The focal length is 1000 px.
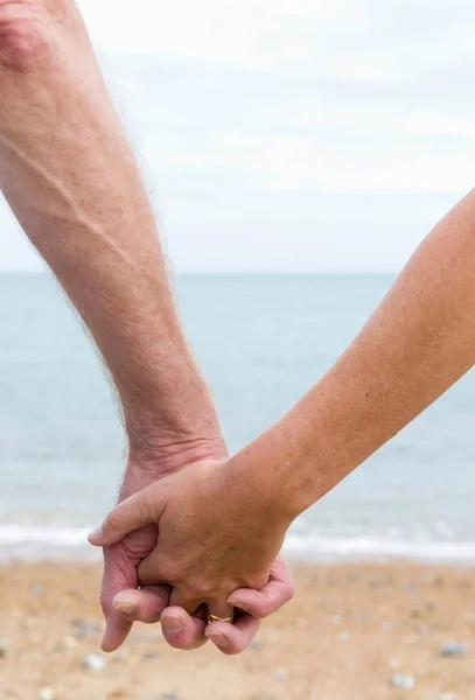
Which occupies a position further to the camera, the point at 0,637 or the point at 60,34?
the point at 0,637

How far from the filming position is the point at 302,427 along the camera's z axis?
49.8 inches

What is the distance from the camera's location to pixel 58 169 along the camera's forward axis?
4.82 ft

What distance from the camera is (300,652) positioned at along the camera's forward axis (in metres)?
3.14

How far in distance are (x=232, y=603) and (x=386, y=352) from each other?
0.54 meters

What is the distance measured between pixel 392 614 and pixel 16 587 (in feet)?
4.86

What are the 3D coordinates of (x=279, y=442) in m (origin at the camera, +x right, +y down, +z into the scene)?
(0.05, 0.12, 1.28)

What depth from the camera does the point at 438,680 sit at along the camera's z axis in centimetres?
286

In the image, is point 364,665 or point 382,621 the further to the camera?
point 382,621

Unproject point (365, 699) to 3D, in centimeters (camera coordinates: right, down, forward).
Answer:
(35, 94, 271)

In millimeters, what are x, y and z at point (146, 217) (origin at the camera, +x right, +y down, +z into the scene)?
(-142, -206, 1562)

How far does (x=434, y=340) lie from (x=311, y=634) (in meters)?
2.41

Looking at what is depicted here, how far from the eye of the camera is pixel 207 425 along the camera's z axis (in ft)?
5.34

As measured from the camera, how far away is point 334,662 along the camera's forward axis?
3064 millimetres

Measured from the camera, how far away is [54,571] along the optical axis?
428 centimetres

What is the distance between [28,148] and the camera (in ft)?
4.76

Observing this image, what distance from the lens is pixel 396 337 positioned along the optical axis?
3.90 ft

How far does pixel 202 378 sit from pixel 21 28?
1.94 ft

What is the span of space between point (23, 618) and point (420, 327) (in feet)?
8.95

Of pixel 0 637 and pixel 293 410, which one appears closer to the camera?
pixel 293 410

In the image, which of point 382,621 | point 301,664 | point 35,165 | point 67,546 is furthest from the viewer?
point 67,546

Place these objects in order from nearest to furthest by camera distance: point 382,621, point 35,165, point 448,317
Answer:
point 448,317
point 35,165
point 382,621

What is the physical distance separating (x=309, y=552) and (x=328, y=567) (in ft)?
0.97
